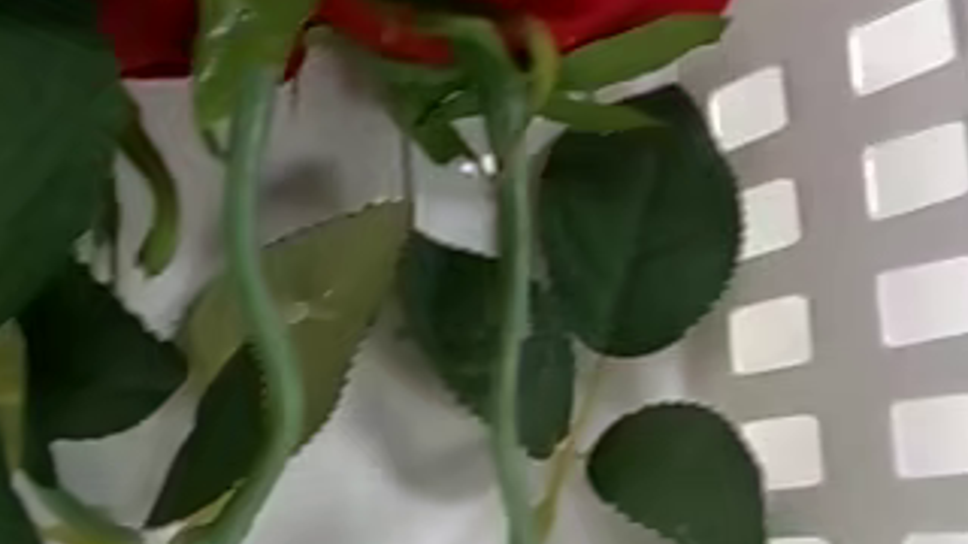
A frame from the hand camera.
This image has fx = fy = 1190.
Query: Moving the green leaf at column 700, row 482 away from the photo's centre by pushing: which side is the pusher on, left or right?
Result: left
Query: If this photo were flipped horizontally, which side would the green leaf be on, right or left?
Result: left
